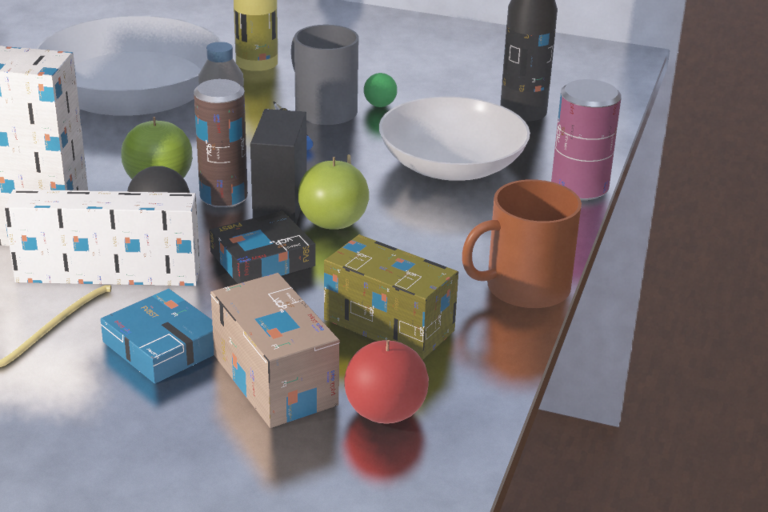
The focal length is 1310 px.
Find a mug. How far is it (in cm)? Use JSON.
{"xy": [529, 246], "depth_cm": 125.4}
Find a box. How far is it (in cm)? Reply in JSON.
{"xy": [103, 237], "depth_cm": 127.7}
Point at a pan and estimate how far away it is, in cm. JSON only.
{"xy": [134, 62], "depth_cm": 175.1}
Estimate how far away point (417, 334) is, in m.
1.202
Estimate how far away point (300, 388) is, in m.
1.121
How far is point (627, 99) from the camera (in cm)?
170.3
